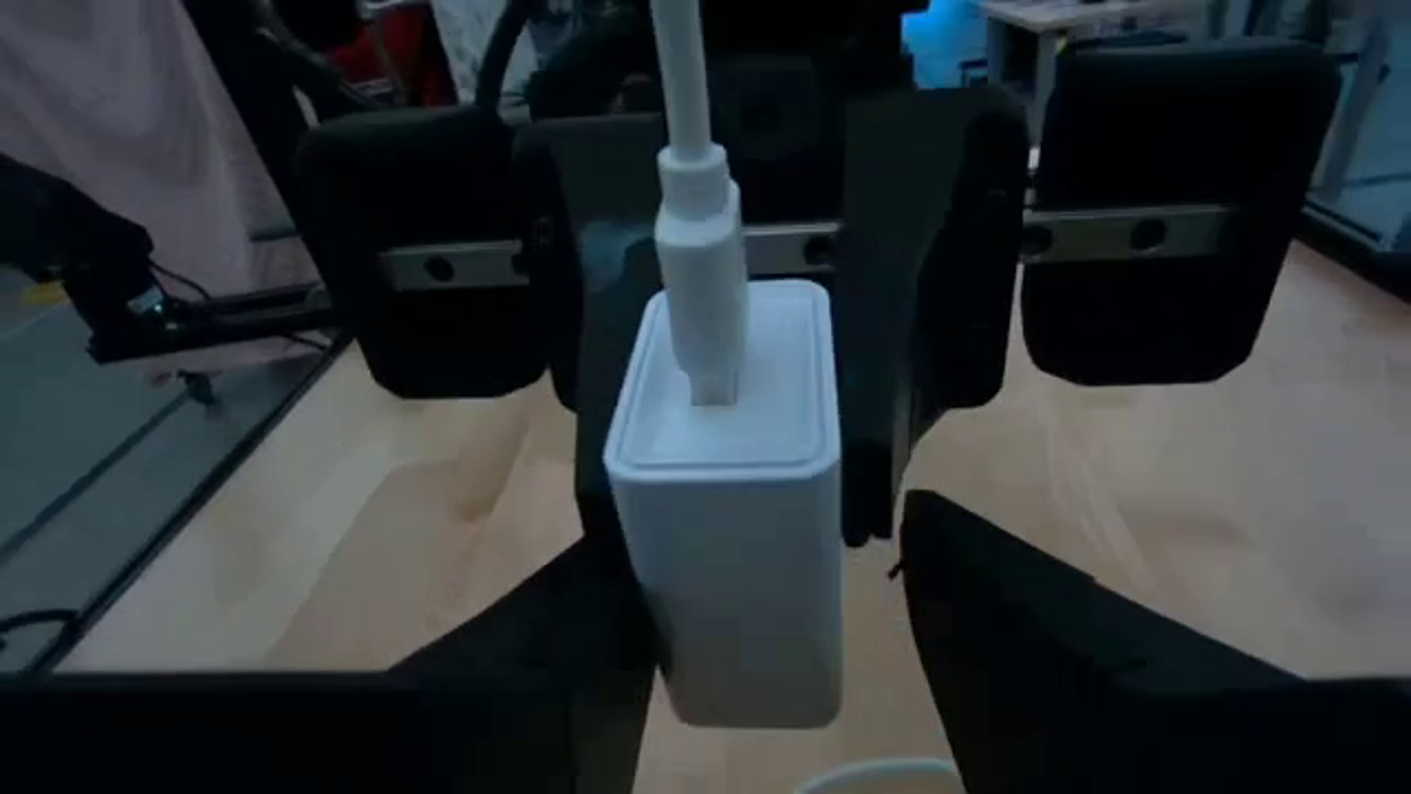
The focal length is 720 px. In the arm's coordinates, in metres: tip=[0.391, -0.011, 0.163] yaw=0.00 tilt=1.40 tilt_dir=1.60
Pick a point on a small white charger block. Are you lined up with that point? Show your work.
Small white charger block: pixel (730, 530)
Where the gripper would land if lowered straight down: below the image
Gap right in the image ≈ -0.005 m
Gap up in the image ≈ -0.028 m (measured parallel to the ground, though from here the point appears above the landing spot)
Image right, in the arm's axes = (cos(yaw), sin(yaw)) = (cos(0.00), sin(0.00)) = (1.000, 0.000)
Image up, in the arm's axes = (-sin(yaw), cos(yaw)) = (0.000, 1.000)
Move = gap right × image right + gap up × image up = -0.005 × (1.000, 0.000) + (-0.028) × (0.000, 1.000) = (-0.005, -0.028) m
Goal = tip + move = (0.391, -0.011) + (-0.005, -0.028) = (0.386, -0.039) m
Distance to move = √((-0.005)² + (-0.028)²) = 0.028 m
Lined up (within 0.02 m)? 0.028 ≥ 0.02, so no
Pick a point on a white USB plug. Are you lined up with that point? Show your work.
White USB plug: pixel (702, 287)
Where the gripper would land if lowered straight down: below the image
Gap right in the image ≈ -0.004 m
Gap up in the image ≈ -0.020 m (measured parallel to the ground, though from here the point appears above the landing spot)
Image right, in the arm's axes = (cos(yaw), sin(yaw)) = (cos(0.00), sin(0.00)) = (1.000, 0.000)
Image up, in the arm's axes = (-sin(yaw), cos(yaw)) = (0.000, 1.000)
Move = gap right × image right + gap up × image up = -0.004 × (1.000, 0.000) + (-0.020) × (0.000, 1.000) = (-0.004, -0.020) m
Goal = tip + move = (0.391, -0.011) + (-0.004, -0.020) = (0.387, -0.031) m
Distance to move = √((-0.004)² + (-0.020)²) = 0.02040 m
Lined up (within 0.02 m)? 0.02040 ≥ 0.02, so no
